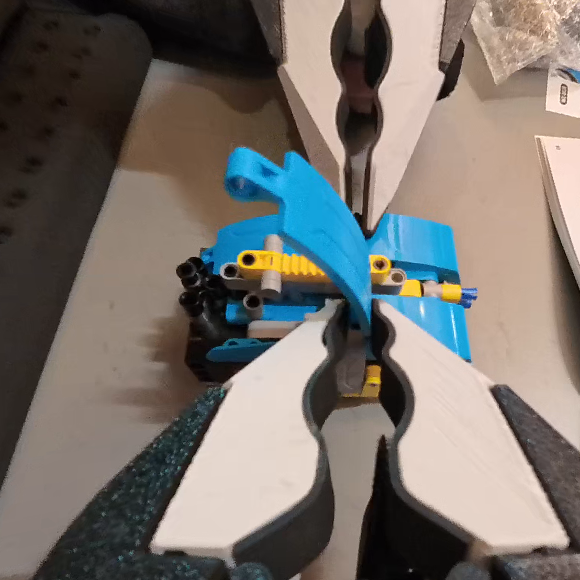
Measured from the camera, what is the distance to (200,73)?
0.313m

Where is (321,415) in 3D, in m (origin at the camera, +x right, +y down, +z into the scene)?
(0.008, 0.031, 0.099)

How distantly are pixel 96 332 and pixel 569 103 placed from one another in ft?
1.087

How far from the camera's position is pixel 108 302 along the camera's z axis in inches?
9.08

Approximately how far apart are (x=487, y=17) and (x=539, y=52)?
50 millimetres

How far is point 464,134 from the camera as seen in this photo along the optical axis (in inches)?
10.88

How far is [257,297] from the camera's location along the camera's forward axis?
16.4 cm

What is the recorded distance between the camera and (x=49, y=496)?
0.609 feet

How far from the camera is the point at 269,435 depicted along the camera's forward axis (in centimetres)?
8.1

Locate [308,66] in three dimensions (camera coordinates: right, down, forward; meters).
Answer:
(0.010, -0.080, 0.171)

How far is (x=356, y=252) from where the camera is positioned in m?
0.114

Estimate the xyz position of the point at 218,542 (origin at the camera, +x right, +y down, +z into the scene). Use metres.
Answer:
(-0.010, 0.039, 0.062)

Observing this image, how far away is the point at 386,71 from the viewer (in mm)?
165

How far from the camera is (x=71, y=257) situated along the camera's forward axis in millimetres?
239
